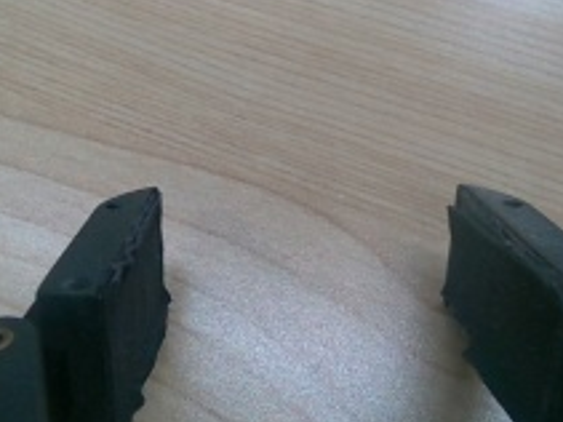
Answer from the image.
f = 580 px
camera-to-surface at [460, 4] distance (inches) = 5.9
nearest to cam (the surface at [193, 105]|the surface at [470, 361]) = surface at [470, 361]
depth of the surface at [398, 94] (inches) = 5.4
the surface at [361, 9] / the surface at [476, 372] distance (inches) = 3.7
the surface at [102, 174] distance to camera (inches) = 4.9
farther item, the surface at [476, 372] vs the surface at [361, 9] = surface at [361, 9]
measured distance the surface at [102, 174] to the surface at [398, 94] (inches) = 2.7
